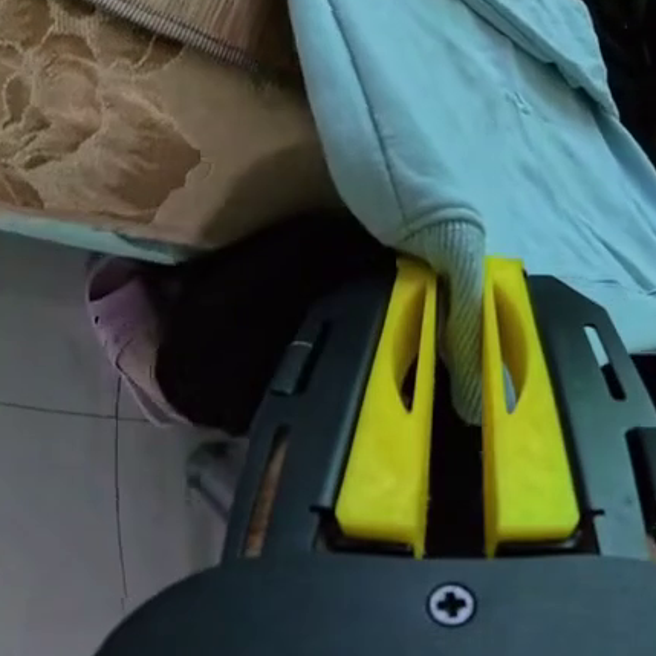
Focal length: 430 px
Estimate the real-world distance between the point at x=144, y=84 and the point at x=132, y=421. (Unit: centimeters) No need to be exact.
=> About 59 centimeters
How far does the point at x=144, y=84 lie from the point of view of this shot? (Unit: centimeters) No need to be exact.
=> About 23 centimeters
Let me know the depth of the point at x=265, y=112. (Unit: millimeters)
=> About 264 millimeters
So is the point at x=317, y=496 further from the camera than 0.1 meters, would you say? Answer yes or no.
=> No
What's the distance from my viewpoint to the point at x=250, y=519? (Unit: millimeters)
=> About 72 millimeters
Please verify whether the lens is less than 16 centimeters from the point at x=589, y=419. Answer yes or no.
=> Yes
